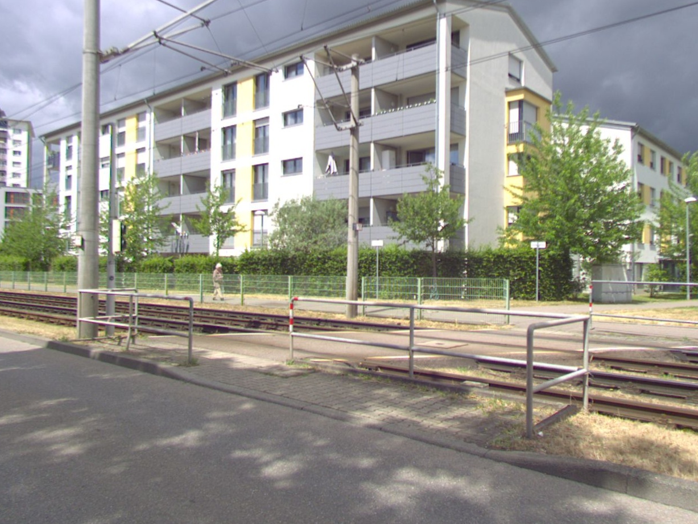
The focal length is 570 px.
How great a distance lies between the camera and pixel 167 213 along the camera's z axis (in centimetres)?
4150

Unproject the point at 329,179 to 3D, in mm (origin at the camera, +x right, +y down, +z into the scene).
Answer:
(-1104, -4604, 32274)

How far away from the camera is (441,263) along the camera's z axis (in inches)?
883

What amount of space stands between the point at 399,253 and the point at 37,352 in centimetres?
1499

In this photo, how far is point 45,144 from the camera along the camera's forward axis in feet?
186

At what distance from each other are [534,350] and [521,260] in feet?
45.9

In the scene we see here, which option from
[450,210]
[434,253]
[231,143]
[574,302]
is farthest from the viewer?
[231,143]

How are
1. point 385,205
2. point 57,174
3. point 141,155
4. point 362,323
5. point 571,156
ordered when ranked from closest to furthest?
point 362,323 → point 571,156 → point 385,205 → point 141,155 → point 57,174

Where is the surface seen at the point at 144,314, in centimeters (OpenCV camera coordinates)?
(-663, 165, 1867)

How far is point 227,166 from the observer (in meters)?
36.5

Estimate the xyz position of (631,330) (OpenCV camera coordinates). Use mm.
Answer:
(6290, 1469, 12534)

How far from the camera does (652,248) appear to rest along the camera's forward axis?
4124 centimetres

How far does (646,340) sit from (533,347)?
8.47ft

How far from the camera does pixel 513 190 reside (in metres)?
29.6

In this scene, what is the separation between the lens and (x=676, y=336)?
37.7 ft

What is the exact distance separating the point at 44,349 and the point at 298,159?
23251 millimetres

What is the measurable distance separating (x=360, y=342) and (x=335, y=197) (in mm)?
20139

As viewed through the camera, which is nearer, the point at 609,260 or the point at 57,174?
the point at 609,260

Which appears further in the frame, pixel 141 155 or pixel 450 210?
pixel 141 155

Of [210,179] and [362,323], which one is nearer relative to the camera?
[362,323]

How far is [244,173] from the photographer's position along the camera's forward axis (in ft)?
116

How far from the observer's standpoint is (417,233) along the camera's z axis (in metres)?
21.3

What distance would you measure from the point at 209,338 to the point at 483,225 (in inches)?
774
